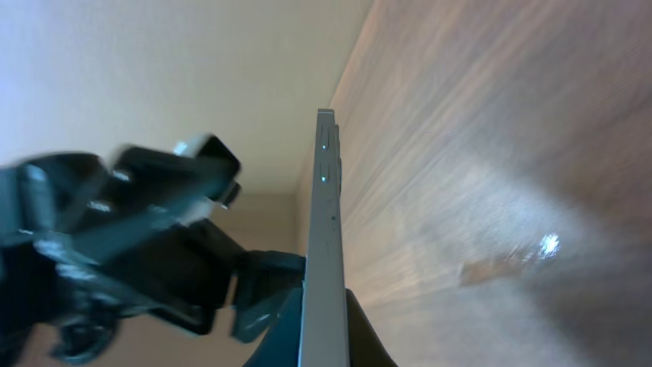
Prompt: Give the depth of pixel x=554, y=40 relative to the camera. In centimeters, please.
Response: 19.2cm

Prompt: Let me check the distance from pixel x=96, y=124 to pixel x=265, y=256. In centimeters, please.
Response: 60.8cm

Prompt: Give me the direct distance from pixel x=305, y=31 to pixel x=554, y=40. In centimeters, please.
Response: 37.9cm

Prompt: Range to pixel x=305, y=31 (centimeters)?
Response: 50.1cm

